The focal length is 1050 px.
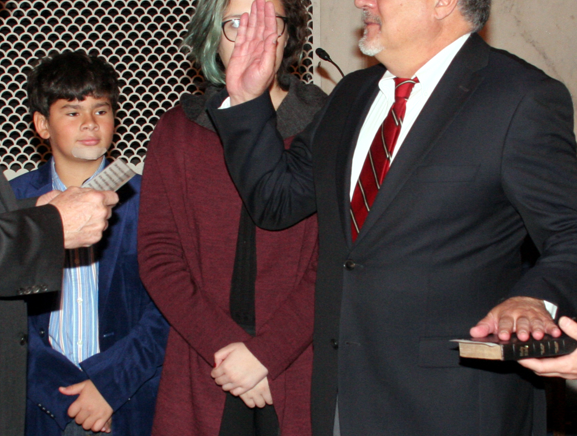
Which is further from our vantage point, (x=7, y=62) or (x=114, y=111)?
(x=7, y=62)

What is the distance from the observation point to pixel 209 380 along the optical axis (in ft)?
8.69

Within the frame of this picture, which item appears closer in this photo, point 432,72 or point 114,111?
point 432,72

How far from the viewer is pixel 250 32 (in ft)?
8.11

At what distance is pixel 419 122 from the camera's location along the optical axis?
2299 millimetres

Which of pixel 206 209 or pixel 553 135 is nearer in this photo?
pixel 553 135

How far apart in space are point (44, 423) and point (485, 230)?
4.37 feet

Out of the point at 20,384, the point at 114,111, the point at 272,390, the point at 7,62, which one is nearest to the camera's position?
the point at 20,384

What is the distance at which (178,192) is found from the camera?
276 cm

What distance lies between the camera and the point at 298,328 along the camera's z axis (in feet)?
8.56

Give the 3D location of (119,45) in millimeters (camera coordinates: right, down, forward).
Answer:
(-796, -812, 4954)

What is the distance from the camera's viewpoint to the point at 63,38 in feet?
16.0

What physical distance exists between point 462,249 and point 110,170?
823 mm

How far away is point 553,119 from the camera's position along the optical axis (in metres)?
2.25

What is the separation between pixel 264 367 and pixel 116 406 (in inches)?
19.4

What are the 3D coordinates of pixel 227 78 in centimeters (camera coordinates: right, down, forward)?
(-15, -33, 250)

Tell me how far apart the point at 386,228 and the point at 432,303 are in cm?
19

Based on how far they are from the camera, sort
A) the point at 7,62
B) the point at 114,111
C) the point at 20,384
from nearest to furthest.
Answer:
the point at 20,384 → the point at 114,111 → the point at 7,62

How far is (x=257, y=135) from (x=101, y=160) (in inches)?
29.2

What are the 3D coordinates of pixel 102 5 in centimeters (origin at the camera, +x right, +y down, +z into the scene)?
(-87, -100, 493)

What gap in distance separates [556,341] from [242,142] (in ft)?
3.07

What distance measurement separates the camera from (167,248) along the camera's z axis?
2747 millimetres

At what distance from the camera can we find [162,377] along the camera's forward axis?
9.08 ft
